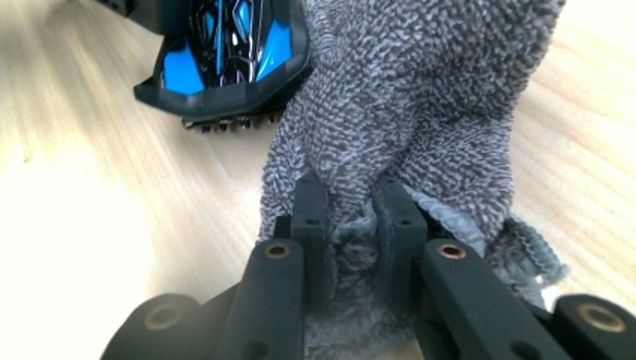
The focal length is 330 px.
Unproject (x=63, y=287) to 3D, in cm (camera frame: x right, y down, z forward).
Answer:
(-10.4, 4.4, 13.3)

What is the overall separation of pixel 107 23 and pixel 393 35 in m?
0.20

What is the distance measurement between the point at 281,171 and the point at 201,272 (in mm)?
62

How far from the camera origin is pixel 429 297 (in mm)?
65

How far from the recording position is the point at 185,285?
125 mm

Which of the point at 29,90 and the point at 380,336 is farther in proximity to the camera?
the point at 29,90

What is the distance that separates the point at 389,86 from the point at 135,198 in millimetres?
122

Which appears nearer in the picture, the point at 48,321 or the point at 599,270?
the point at 599,270

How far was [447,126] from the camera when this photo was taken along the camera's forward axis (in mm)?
85

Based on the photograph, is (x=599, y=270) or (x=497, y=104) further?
(x=599, y=270)

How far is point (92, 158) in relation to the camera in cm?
15.6

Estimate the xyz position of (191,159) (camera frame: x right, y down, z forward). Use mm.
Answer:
(-57, -9, 146)

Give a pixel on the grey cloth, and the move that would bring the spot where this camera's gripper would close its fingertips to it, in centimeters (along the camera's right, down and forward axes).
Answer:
[420,98], offset (1.7, -2.7, -3.1)

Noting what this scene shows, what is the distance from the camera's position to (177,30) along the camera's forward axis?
0.13 meters

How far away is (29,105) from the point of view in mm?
178

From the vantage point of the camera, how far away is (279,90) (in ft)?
0.37

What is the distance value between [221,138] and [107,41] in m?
0.11

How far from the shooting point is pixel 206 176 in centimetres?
14.1
